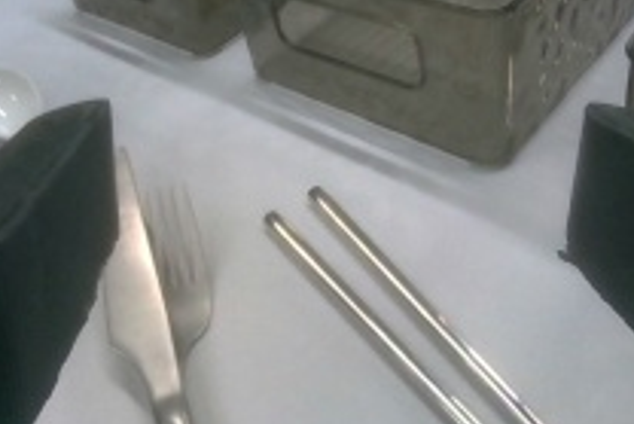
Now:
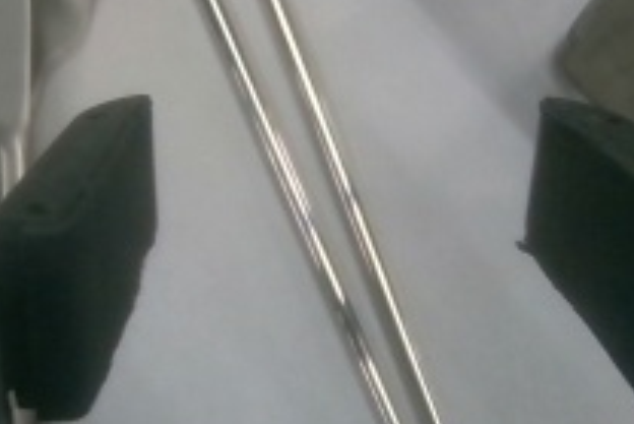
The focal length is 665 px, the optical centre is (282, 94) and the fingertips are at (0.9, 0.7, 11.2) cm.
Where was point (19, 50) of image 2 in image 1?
[163, 332]
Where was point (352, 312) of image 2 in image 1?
out of view
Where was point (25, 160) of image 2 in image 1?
out of view
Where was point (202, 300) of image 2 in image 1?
out of view
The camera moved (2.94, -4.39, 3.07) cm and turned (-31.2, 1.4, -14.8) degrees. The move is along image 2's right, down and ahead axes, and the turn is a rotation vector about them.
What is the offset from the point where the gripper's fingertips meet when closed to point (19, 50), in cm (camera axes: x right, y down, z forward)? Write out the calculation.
Same point in image 1: (163, 332)
Lens distortion: small
Without the rotation = (163, 332) rotated by (31.2, -1.4, 14.8) degrees = (141, -77)
Disparity in y = -77 − 50 = -127 px
Pixels from centre = -77 − 94 = -171 px
Depth = (focal length × move down − pixels from centre × move ahead) ÷ disparity = (665 × (-4.39) − (-171) × 3.07) ÷ (-127) = (-2919.35 − (-524.97)) ÷ (-127) = -2394.38 ÷ (-127) = 18.9 cm
Right of the camera = (x − centre x) × depth ÷ focal length = (19 − 282) × 18.9 ÷ 665 = -7.5 cm
Down from the camera = (y − centre y) × depth ÷ focal length = (50 − 94) × 18.9 ÷ 665 = -1.3 cm
Offset = (right, down, depth) − fingertips = (-7.5, -1.3, 18.9) − (0.9, 0.7, 11.2) = (-8.4, -2.0, 7.7) cm
If I closed now, would that point be between the fingertips? no
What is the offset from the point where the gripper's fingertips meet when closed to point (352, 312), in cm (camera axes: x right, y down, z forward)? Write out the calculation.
Same point in image 1: out of view, so can't triangulate
Depth by eye ≈ 18.2 cm
Right of the camera = (x − centre x) × depth ÷ focal length = (352 − 282) × 18.2 ÷ 665 = 1.9 cm
Down from the camera = (y − centre y) × depth ÷ focal length = (312 − 94) × 18.2 ÷ 665 = 6.0 cm
Offset = (right, down, depth) − fingertips = (1.9, 6.0, 18.2) − (0.9, 0.7, 11.2) = (1.0, 5.3, 7.0) cm
If I closed now, would that point be between the fingertips? no
